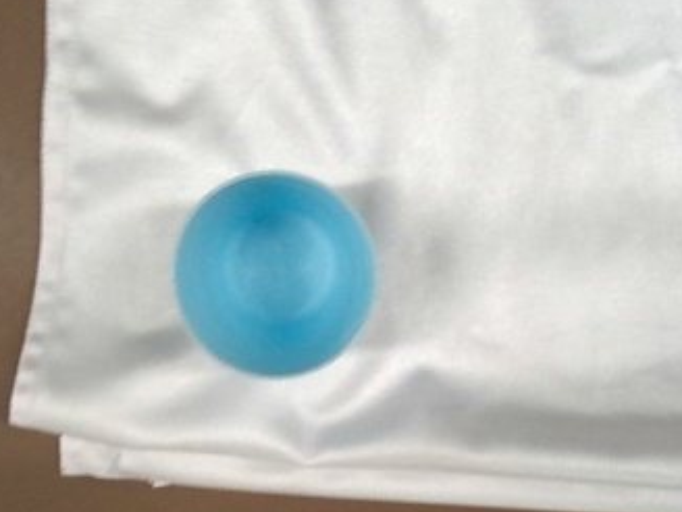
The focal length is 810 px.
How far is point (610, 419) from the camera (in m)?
0.388
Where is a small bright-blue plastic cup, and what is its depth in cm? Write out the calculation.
Position in the image: (273, 261)
Edges: (275, 173), (275, 375)
Apparent span = 375 − 173 = 202 px
Real span ≈ 7.5 cm
Distance = focal length × real span / apparent span = 810 × 7.5 / 202 = 30.1 cm
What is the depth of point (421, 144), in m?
0.369
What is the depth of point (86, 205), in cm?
37.1
